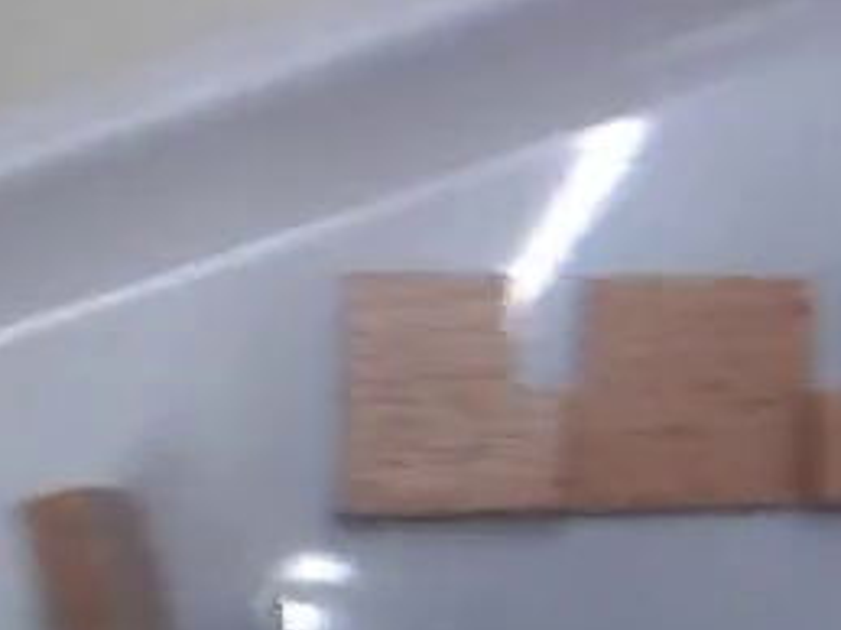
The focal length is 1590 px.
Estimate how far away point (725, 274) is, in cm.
17.4
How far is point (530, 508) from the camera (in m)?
0.17
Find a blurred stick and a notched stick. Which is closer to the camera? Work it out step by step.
Blurred stick: at (105, 612), depth ~ 14.4 cm
Notched stick: at (696, 394), depth ~ 17.0 cm
Comparison: 14.4 < 17.0
Answer: blurred stick
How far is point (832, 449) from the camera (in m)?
0.17
